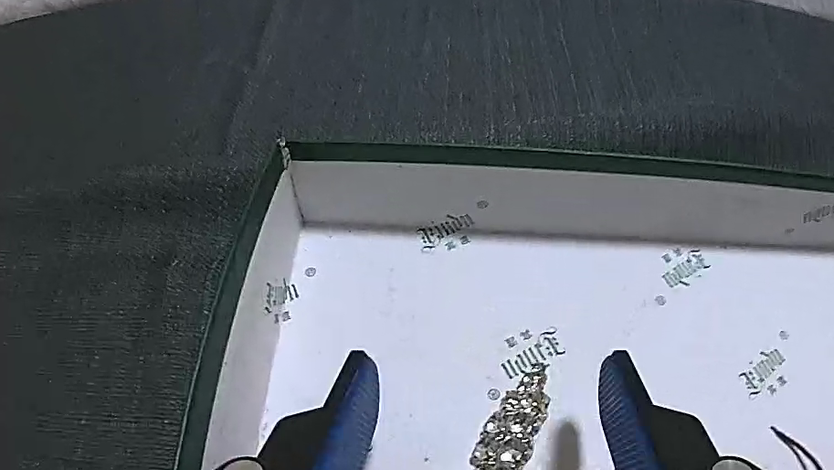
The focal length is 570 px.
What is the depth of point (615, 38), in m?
0.281
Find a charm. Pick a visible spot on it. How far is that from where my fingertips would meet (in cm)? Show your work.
Where the fingertips would meet: at (489, 374), depth ~ 13.1 cm
Charm: at (507, 438), depth ~ 13.8 cm
Forward = object depth - fingertip depth = 13.8 - 13.1 = 0.7 cm
Right of the fingertips ~ 0.5 cm
Down from the fingertips ~ 1.9 cm
Distance = sqrt(forward**2 + right**2 + down**2) = sqrt(0.7**2 + 0.5**2 + 1.9**2) = 2.1 cm
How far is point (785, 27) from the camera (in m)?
0.316
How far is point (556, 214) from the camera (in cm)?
16.9
